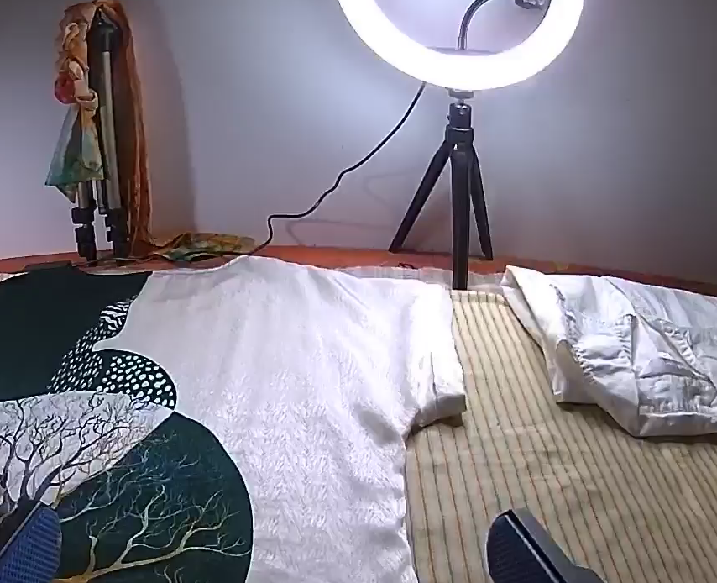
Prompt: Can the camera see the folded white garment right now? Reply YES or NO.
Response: YES

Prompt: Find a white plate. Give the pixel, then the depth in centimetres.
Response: I can't spot any white plate.

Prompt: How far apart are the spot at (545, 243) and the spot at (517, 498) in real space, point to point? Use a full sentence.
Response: Measured in 3D, the distance from the spot at (545, 243) to the spot at (517, 498) is 44.1 centimeters.

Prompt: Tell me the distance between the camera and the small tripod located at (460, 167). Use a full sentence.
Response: The range from the camera to the small tripod located at (460, 167) is 55.5 centimeters.

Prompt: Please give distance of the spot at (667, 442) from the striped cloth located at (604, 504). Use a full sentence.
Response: The segment joining the spot at (667, 442) and the striped cloth located at (604, 504) has a length of 10.1 centimeters.

